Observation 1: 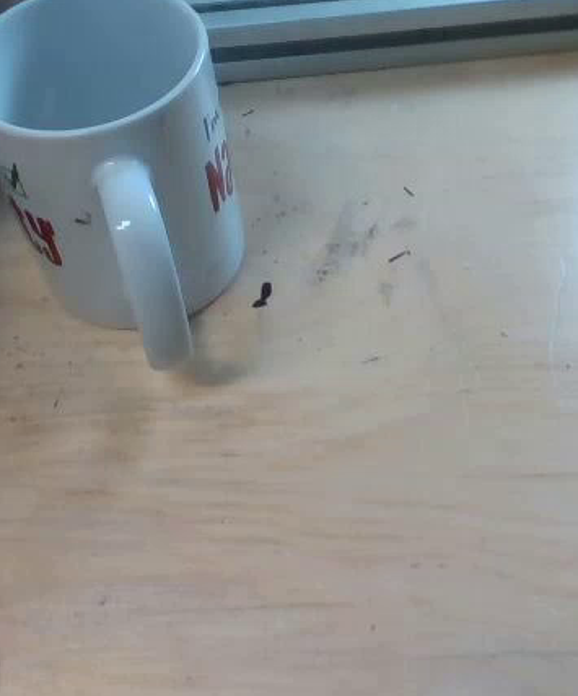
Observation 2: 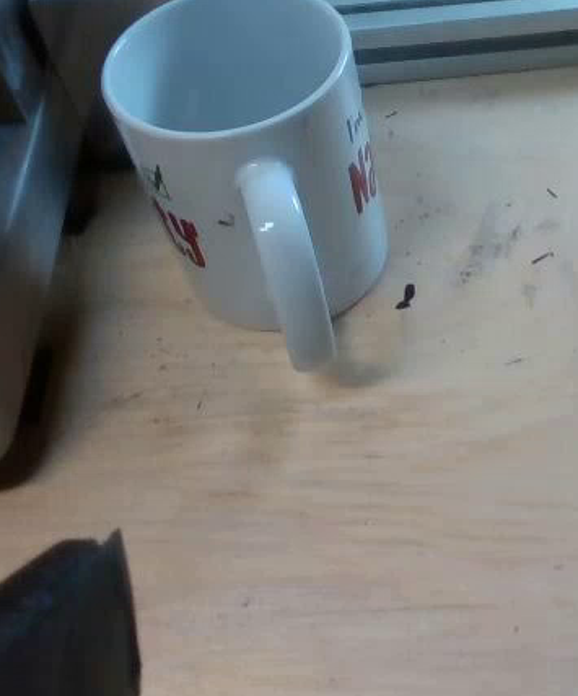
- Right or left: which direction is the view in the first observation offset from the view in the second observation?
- Right.
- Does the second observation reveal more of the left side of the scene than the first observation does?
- Yes.
